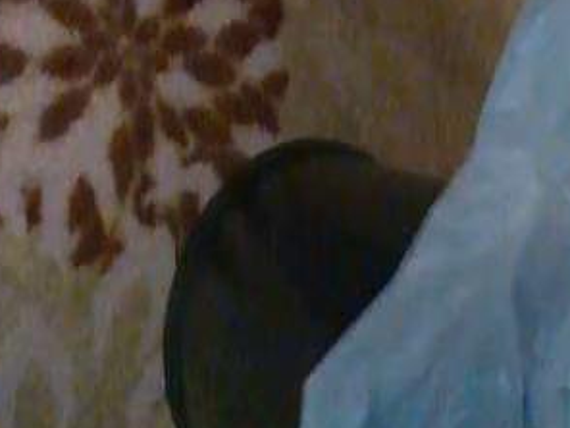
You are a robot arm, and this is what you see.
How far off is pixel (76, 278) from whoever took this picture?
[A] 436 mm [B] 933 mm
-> A
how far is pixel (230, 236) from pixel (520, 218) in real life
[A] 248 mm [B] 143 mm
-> A
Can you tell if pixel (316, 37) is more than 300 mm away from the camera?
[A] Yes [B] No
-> A
